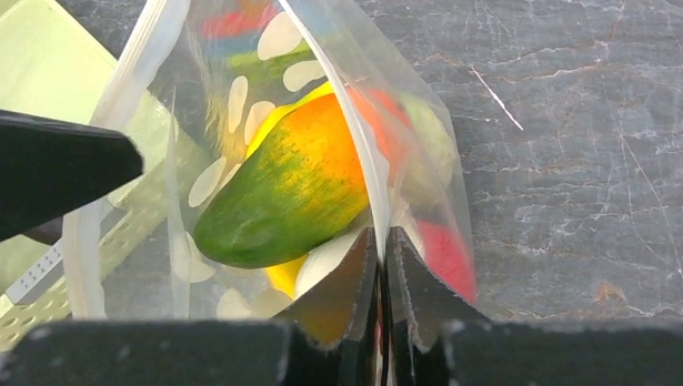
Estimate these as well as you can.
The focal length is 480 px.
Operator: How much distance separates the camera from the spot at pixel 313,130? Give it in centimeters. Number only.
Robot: 21.4
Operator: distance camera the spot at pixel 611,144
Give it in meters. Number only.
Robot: 0.345
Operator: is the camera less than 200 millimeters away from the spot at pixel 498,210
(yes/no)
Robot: No.
